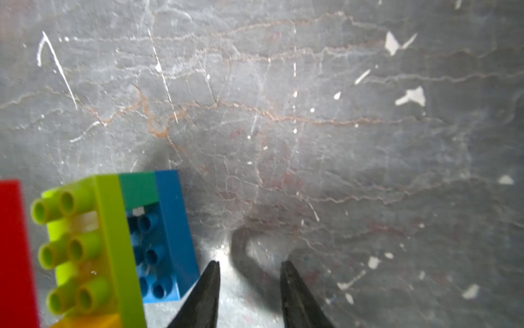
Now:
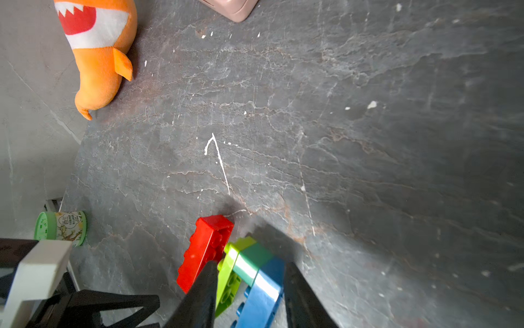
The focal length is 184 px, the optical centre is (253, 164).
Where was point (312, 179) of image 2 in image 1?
[166, 52]
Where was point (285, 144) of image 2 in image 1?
[132, 17]
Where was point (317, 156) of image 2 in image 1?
[169, 20]
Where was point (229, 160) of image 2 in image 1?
[70, 62]
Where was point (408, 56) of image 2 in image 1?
out of view
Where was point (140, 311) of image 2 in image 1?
out of view
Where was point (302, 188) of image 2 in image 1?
[157, 67]
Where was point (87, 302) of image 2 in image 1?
moved
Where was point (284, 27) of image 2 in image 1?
out of view
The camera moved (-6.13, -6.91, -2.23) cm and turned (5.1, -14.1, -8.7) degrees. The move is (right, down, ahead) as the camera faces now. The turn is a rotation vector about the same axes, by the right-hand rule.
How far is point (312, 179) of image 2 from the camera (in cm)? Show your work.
Same point in image 1: (166, 52)
Lens distortion: small, but non-square pixels can throw off triangulation
Depth by eye: about 14.7 cm
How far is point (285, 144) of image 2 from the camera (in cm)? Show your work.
Same point in image 1: (132, 17)
Lens distortion: small, but non-square pixels can throw off triangulation
Depth by eye: about 16.2 cm
